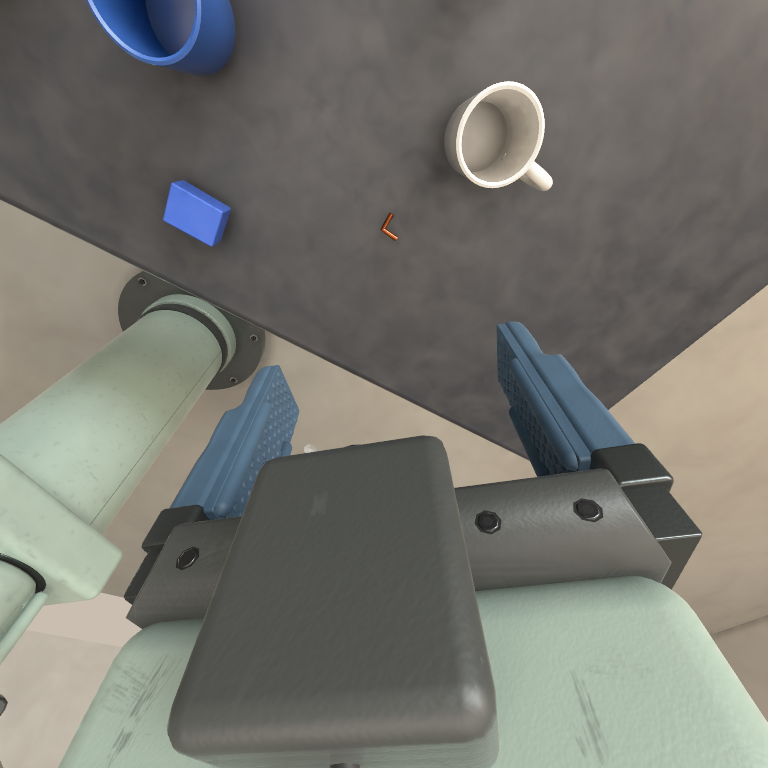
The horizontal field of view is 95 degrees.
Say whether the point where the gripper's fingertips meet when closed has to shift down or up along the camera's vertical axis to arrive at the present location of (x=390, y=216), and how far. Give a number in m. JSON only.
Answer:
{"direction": "up", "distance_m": 0.170}

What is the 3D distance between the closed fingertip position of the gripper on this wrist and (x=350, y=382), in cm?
124.9

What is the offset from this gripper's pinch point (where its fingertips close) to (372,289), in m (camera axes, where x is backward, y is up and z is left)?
(-0.259, 0.107, 0.016)

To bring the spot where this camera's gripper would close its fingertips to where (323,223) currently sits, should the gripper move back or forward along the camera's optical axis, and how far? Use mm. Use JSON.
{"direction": "forward", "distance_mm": 217}

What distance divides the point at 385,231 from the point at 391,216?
0.63 inches

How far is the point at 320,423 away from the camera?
1526mm

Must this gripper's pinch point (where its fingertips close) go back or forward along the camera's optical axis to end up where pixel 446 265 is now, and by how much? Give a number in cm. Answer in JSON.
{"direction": "forward", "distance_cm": 24.3}

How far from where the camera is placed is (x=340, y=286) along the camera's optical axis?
415 mm

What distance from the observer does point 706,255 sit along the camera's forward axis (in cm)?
39.6

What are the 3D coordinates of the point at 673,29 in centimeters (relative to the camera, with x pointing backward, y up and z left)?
(-29.0, 29.5, -24.1)

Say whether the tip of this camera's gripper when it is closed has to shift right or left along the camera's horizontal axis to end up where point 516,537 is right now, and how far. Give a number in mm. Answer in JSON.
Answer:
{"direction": "right", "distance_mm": 21}

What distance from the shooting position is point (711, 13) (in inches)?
11.20

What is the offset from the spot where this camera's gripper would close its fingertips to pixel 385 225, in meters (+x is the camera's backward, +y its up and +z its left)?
(-0.213, 0.163, 0.001)

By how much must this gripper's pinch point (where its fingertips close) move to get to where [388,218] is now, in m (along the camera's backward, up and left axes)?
(-0.209, 0.169, -0.002)

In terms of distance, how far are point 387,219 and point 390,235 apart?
16 millimetres

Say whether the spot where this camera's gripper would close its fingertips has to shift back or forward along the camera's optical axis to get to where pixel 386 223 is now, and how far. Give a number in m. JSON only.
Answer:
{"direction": "forward", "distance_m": 0.212}

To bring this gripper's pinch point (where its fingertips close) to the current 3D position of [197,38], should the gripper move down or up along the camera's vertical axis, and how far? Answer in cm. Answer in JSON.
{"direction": "up", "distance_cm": 23.1}

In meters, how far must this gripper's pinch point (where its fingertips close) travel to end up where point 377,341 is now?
0.304

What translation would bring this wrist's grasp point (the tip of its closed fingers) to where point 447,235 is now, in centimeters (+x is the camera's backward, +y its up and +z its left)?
(-22.4, 15.7, -6.7)
